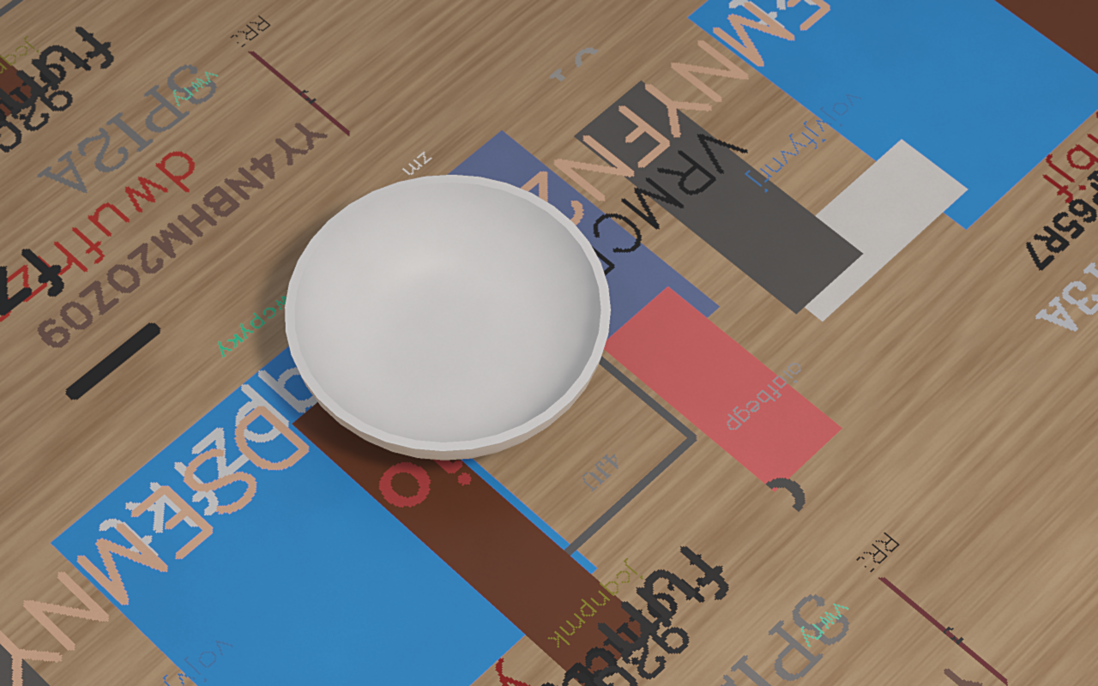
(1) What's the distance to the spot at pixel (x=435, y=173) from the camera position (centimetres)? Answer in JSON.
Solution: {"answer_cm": 92}
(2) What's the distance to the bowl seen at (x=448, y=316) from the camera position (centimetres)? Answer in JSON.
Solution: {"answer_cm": 88}
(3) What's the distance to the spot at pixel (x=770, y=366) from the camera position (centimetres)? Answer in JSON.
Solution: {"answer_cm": 88}
